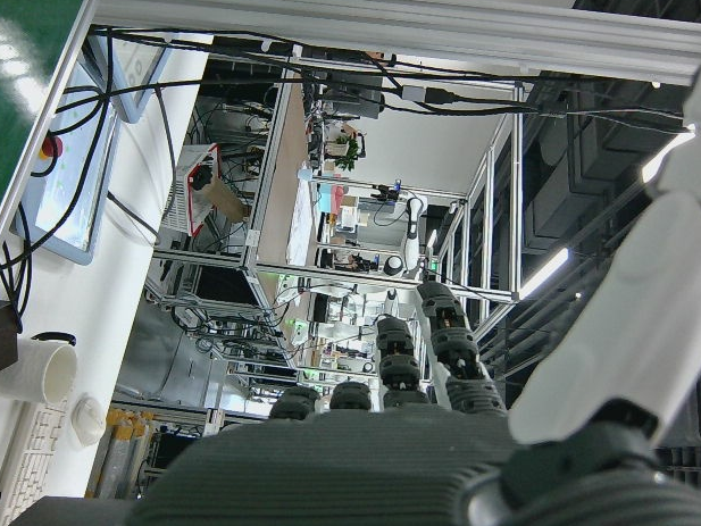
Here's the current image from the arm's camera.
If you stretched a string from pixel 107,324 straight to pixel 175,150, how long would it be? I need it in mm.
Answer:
around 465 millimetres
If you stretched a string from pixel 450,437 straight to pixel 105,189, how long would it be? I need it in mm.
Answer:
around 906 millimetres
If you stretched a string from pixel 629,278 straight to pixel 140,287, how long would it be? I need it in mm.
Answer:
around 1182 millimetres
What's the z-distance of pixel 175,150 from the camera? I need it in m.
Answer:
around 1.279 metres
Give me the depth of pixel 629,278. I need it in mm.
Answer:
around 109 millimetres
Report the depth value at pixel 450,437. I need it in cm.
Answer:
around 11.9 centimetres
